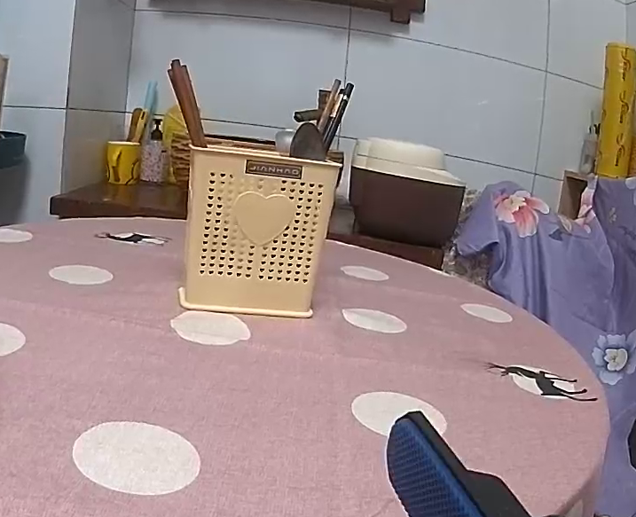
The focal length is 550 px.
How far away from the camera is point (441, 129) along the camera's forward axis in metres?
1.47

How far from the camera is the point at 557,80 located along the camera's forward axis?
144.4 centimetres

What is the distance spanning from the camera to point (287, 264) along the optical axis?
0.53 meters

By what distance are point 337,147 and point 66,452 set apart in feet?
4.24

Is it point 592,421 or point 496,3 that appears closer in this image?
point 592,421

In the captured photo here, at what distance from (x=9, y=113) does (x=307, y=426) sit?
40.55 inches

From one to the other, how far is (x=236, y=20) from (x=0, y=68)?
0.73m

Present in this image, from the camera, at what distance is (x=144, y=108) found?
1365mm

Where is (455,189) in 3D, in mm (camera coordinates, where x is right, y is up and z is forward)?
(267, 129, 1015)

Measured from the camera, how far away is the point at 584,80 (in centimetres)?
144.5

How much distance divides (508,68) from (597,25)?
0.37 metres

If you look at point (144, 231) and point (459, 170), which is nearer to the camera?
point (144, 231)

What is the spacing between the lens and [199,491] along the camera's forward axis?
0.837 feet

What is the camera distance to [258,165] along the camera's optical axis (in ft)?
1.61

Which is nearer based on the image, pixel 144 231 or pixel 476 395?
pixel 476 395

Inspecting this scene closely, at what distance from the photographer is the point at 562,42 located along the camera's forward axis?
1417 millimetres

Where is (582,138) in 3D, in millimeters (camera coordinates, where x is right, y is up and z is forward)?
(821, 348, 1485)
